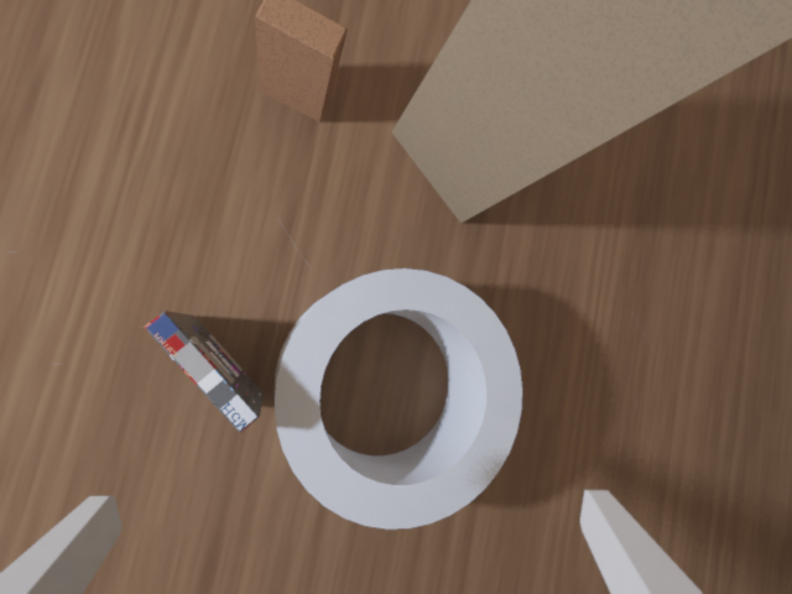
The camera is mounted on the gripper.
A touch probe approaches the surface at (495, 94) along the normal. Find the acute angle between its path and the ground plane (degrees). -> 0
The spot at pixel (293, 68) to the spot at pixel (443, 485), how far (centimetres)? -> 19.8
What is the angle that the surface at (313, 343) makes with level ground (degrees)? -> 0
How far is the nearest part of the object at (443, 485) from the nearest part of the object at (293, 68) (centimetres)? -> 8.8
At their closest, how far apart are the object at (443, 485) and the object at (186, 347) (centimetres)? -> 0.5
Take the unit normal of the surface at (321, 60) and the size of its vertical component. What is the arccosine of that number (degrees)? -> 89
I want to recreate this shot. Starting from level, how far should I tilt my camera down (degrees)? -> 75
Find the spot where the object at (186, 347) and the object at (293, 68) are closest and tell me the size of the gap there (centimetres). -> 11.9
